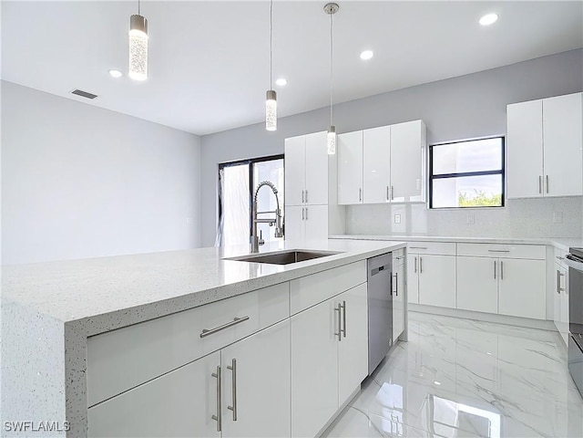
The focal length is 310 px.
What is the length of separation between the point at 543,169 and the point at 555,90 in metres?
0.98

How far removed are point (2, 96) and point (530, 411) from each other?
602 cm

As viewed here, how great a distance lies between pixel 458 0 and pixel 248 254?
2.67 metres

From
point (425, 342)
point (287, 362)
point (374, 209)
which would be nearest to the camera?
point (287, 362)

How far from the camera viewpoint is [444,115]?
4.02 m

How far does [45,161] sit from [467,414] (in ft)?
17.6

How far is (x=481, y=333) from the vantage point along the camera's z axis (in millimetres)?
3059

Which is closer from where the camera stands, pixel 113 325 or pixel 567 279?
pixel 113 325

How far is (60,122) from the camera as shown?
173 inches

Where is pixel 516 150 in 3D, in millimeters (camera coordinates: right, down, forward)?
(2424, -739, 3326)

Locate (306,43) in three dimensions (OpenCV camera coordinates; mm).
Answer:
(153, -1790, 3158)

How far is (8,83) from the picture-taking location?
3904mm

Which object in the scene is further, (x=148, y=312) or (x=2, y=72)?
(x=2, y=72)

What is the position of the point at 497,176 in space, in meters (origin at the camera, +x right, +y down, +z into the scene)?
(2.52, -0.52, 3.77)

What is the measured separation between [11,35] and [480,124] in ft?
16.8

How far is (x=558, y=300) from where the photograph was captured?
2740 millimetres

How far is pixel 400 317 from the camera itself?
2.63 metres

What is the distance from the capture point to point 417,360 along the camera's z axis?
246 cm

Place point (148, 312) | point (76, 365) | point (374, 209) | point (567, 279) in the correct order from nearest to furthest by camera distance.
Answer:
point (76, 365) < point (148, 312) < point (567, 279) < point (374, 209)

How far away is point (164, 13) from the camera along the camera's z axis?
8.87 feet

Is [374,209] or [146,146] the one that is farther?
[146,146]

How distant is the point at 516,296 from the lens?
318 centimetres

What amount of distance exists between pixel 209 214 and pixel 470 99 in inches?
192
